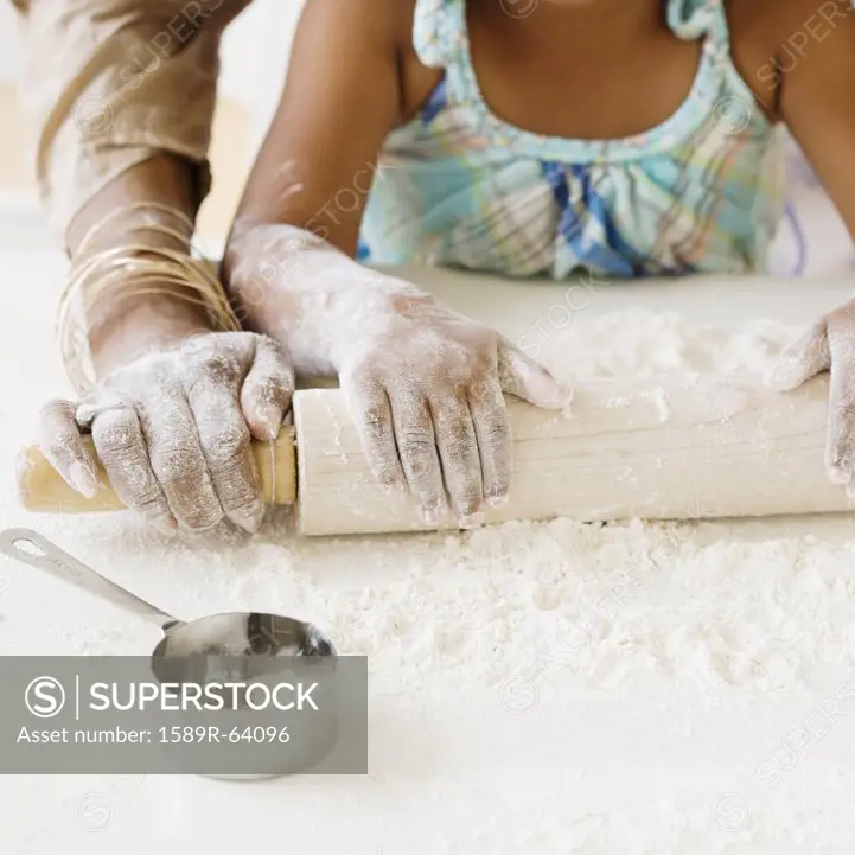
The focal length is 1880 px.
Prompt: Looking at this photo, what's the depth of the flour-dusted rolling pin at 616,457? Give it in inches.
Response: It's about 29.7 inches away.

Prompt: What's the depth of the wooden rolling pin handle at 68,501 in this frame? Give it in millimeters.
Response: Looks like 743 millimeters.

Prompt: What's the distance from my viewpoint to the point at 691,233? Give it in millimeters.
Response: 1020 millimeters, roughly.

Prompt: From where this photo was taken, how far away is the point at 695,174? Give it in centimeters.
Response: It's 99.6 centimeters away.

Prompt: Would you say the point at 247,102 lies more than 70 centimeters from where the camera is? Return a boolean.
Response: True

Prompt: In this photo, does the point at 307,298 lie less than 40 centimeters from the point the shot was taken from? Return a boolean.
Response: False

